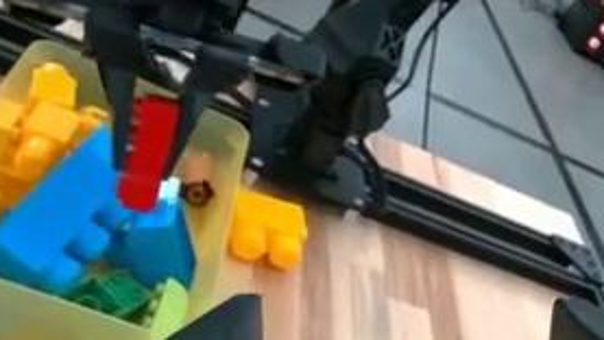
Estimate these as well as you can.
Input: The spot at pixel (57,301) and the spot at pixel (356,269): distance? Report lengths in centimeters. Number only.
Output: 31.7
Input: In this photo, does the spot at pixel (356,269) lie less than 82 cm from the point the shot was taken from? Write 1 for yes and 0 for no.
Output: 1
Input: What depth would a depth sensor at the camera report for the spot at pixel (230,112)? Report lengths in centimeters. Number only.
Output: 72.9
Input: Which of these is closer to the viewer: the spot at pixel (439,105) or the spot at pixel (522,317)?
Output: spot at pixel (522,317)
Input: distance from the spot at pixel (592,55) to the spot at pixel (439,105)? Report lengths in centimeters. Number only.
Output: 248.6
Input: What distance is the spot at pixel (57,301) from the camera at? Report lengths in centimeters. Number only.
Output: 39.6
